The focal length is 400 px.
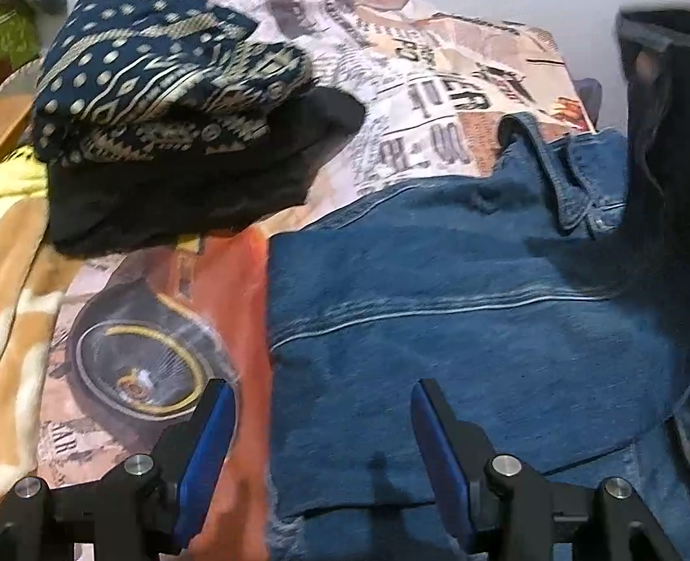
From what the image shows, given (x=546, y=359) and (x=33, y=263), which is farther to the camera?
(x=33, y=263)

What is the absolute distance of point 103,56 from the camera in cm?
19.2

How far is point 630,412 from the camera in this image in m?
0.174

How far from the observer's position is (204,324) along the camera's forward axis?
262 mm

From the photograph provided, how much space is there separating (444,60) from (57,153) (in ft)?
1.860

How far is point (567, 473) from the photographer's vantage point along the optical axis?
0.521 feet

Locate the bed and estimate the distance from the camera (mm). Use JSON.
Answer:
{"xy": [451, 83], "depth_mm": 373}

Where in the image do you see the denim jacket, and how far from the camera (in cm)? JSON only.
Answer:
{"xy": [451, 325], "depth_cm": 21.4}

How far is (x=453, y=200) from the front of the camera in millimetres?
278

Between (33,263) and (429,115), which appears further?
(429,115)

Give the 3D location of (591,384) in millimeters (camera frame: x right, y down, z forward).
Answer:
(138, 56, 186)

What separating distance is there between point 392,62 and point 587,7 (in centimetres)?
141.2

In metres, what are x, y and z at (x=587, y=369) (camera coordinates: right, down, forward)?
(0.138, 0.049, 0.191)

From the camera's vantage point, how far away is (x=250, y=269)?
0.298 meters

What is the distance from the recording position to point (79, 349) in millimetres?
231

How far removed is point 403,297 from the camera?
0.229 m

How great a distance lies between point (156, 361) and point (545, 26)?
170.7cm

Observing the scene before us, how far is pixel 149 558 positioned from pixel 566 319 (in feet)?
0.759

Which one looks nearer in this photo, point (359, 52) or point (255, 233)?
point (255, 233)
